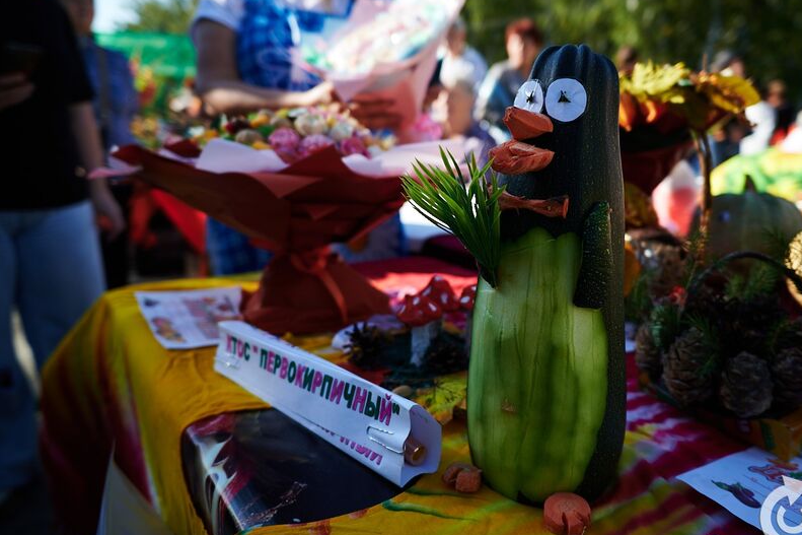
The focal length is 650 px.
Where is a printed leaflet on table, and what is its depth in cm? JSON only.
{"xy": [188, 315], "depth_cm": 98.1}
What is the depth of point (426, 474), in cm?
55.9
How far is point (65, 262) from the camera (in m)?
1.455
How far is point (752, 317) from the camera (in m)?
0.639
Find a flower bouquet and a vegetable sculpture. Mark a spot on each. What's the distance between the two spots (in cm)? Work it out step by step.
Flower bouquet: pixel (289, 211), depth ≈ 85.0 cm
Vegetable sculpture: pixel (543, 281), depth ≈ 51.6 cm
Offset across the image ≈ 29.7 cm
Depth offset = 85.0 - 51.6 = 33.4 cm
Straight-line distance = √(offset across the image² + depth offset²) = √(29.7² + 33.4²) = 44.7 cm
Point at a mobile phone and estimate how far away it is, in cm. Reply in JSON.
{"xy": [12, 60], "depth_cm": 116.4}
